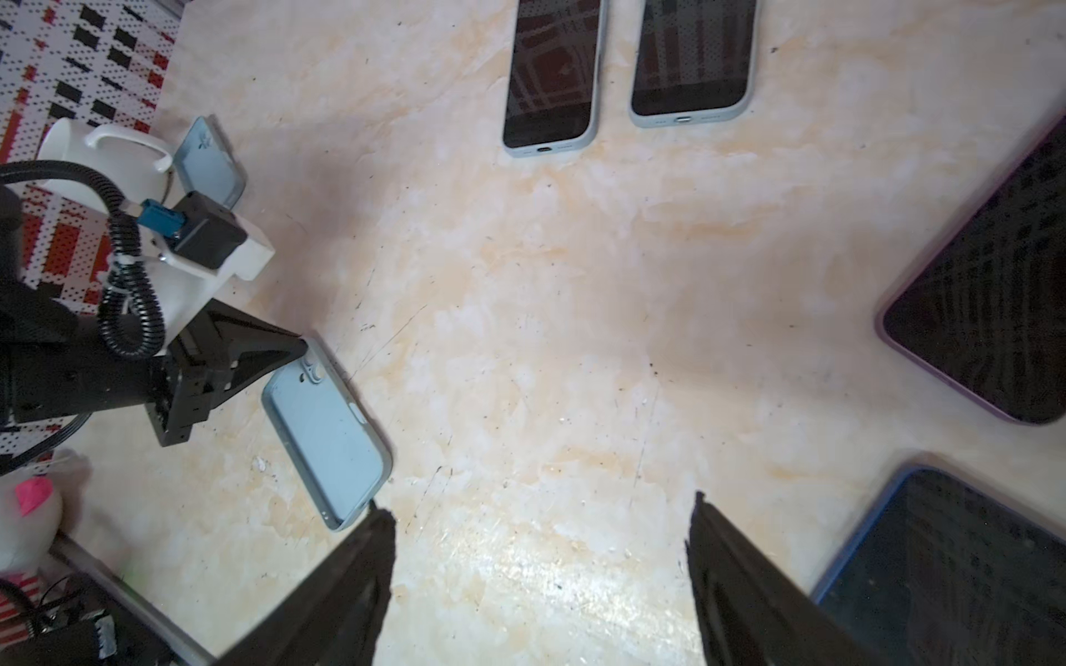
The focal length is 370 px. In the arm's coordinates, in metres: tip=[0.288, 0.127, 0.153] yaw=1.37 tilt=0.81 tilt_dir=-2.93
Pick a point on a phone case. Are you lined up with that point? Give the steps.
Phone case: pixel (712, 114)
Spot straight below the gripper: (628, 475)
Gap right in the picture ~ 0.068 m
Gap up in the picture ~ 0.199 m
Picture right, in the arm's axes = (cos(yaw), sin(yaw)) = (cos(1.37), sin(1.37)) = (0.199, 0.980)
Picture up, in the arm's axes = (-sin(yaw), cos(yaw)) = (-0.980, 0.199)
Move = gap right * picture right + gap up * picture up = 0.068 * (0.199, 0.980) + 0.199 * (-0.980, 0.199) = (-0.181, 0.106) m
Goal = tip + move = (0.288, 0.127) + (-0.181, 0.106) = (0.107, 0.233) m
Length of the move = sqrt((-0.181)**2 + 0.106**2) = 0.210 m
Lined up (within 0.02 m)? 0.210 >= 0.02, so no
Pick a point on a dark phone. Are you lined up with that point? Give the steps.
Dark phone: pixel (979, 315)
Spot straight below the gripper: (628, 475)
Gap right in the picture ~ 0.163 m
Gap up in the picture ~ 0.070 m
Picture right, in the arm's axes = (cos(yaw), sin(yaw)) = (cos(1.37), sin(1.37)) = (0.199, 0.980)
Picture up, in the arm's axes = (-sin(yaw), cos(yaw)) = (-0.980, 0.199)
Move = gap right * picture right + gap up * picture up = 0.163 * (0.199, 0.980) + 0.070 * (-0.980, 0.199) = (-0.036, 0.174) m
Goal = tip + move = (0.288, 0.127) + (-0.036, 0.174) = (0.252, 0.301) m
Length of the move = sqrt((-0.036)**2 + 0.174**2) = 0.178 m
Lined up (within 0.02 m)? 0.178 >= 0.02, so no
